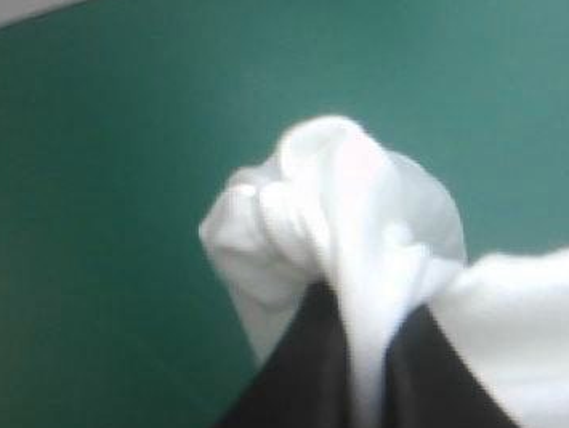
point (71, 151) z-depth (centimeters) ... 45.6
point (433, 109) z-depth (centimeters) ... 42.9
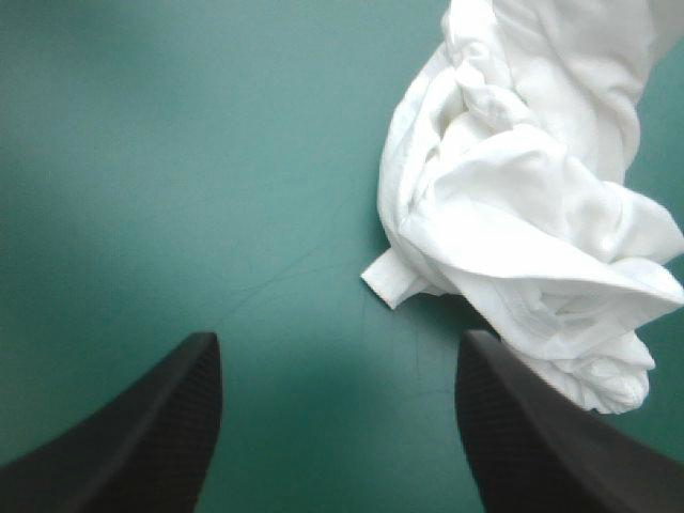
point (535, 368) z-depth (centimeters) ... 29.6
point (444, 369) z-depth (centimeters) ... 30.7
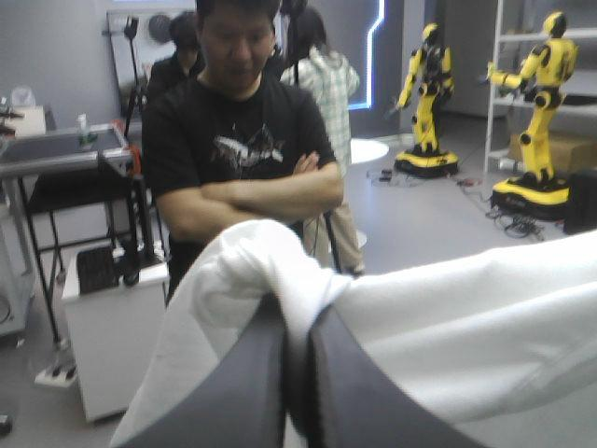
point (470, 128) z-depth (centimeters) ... 599.8
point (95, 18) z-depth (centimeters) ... 469.4
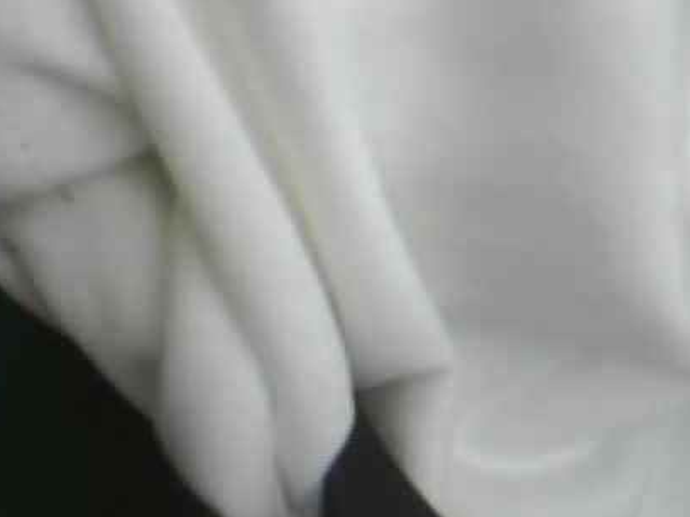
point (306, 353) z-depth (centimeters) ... 9.3
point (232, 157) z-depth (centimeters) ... 8.9
